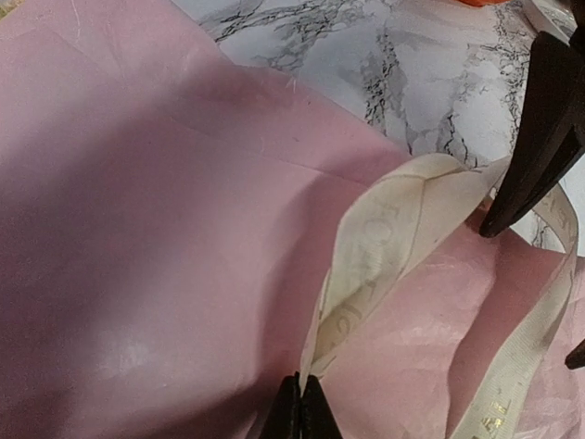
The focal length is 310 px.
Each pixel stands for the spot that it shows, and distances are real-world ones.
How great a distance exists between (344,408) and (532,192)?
0.108 m

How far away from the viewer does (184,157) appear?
0.117 meters

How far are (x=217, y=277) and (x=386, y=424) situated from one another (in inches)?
2.96

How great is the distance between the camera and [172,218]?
0.347 ft

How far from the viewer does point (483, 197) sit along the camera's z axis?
100mm

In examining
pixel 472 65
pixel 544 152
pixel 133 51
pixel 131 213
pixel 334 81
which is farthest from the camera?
pixel 472 65

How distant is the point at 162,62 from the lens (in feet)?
0.424

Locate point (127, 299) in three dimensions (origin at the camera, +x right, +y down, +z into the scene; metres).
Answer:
(-0.055, 0.026, 0.092)

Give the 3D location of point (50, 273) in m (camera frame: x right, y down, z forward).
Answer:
(-0.090, 0.020, 0.091)

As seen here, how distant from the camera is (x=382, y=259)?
8.9cm

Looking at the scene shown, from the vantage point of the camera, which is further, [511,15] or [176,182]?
[511,15]

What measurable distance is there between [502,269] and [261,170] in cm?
10.6

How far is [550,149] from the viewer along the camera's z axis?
7.7cm

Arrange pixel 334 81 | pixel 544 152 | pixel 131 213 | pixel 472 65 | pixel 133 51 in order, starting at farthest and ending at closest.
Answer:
pixel 472 65 → pixel 334 81 → pixel 133 51 → pixel 131 213 → pixel 544 152

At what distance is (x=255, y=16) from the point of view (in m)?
0.181

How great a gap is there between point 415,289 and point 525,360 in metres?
0.054

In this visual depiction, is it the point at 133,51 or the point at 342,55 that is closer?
the point at 133,51

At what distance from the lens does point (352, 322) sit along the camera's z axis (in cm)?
9.5

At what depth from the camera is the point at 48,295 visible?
8.8 centimetres

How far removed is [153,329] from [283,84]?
118 millimetres

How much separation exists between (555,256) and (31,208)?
0.730 feet

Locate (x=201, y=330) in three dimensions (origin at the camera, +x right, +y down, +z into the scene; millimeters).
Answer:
(-29, 35, 92)
